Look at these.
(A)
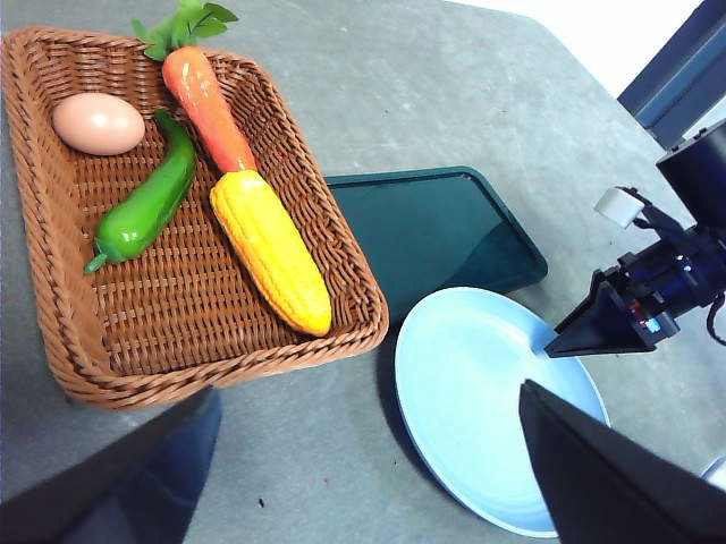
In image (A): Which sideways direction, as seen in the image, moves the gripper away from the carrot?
right
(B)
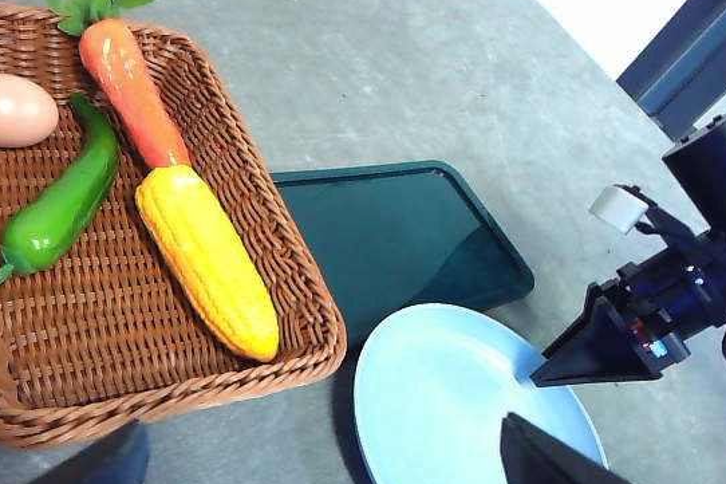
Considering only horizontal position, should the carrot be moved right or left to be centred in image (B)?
right
